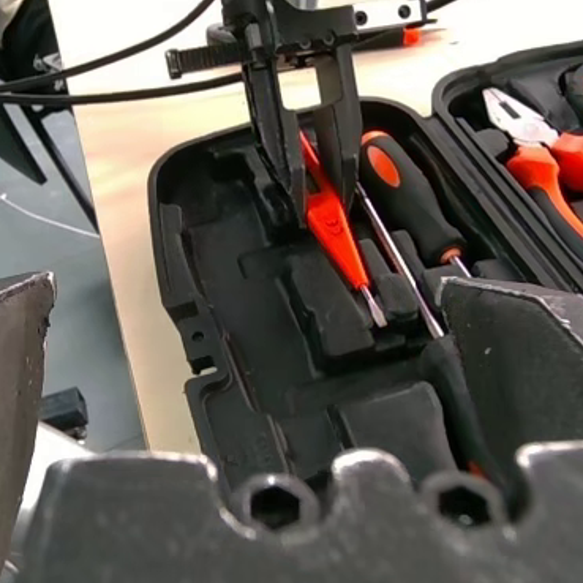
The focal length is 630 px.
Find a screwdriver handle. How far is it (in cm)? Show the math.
Position in the image: (397, 187)
Edges: (383, 214), (429, 184)
Apparent span = √((429 − 383)² + (214 − 184)²) = 55 px
True span ≈ 2.4 cm
Depth = focal length × true span / apparent span = 630 × 2.4 / 55 = 27.5 cm
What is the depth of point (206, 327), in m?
0.241
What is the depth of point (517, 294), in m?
0.081
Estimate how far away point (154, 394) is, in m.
0.258
